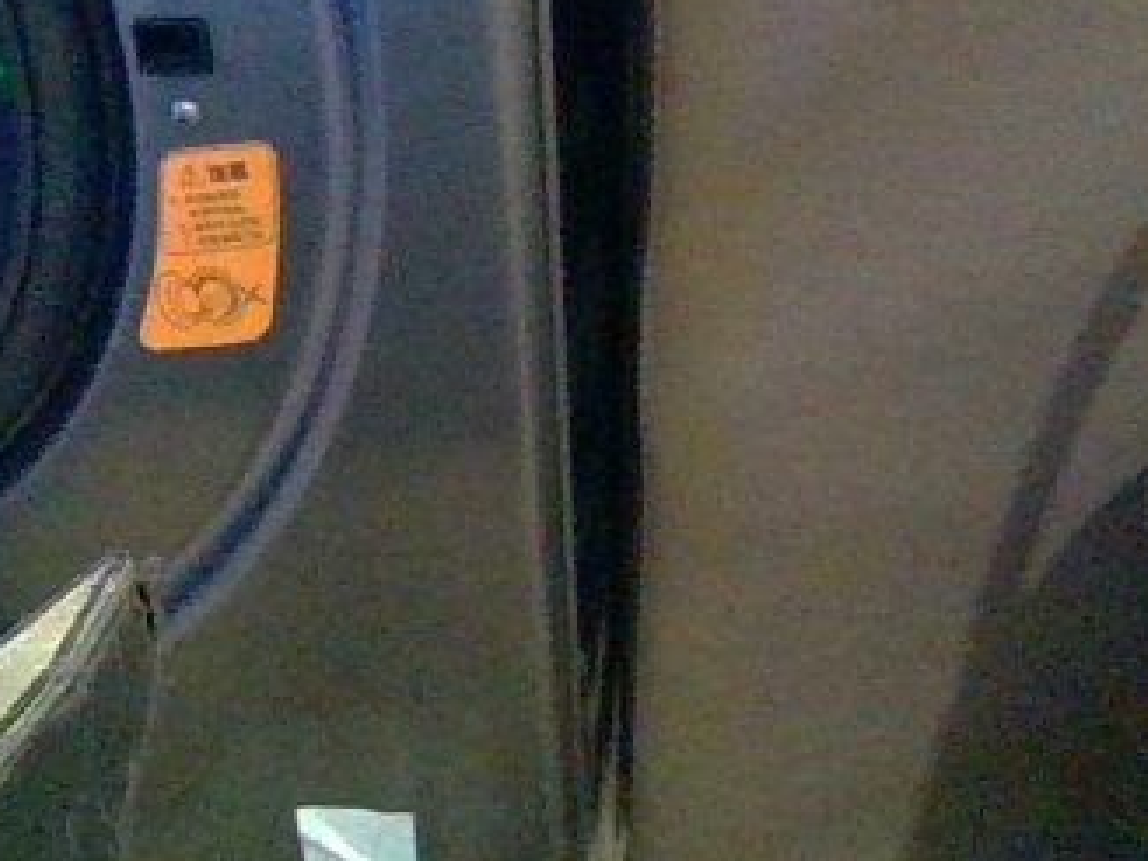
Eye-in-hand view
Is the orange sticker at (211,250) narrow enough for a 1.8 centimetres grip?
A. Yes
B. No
B
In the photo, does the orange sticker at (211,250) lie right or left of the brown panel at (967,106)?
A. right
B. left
B
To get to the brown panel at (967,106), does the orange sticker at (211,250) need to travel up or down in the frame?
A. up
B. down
A
